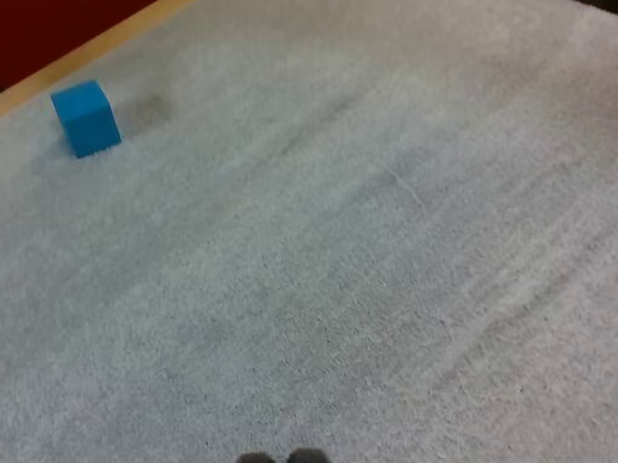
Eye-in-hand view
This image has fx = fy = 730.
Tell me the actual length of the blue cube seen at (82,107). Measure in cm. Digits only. 5.3
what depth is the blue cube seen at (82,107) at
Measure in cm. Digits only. 56.8
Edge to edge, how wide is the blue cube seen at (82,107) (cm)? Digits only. 3.8
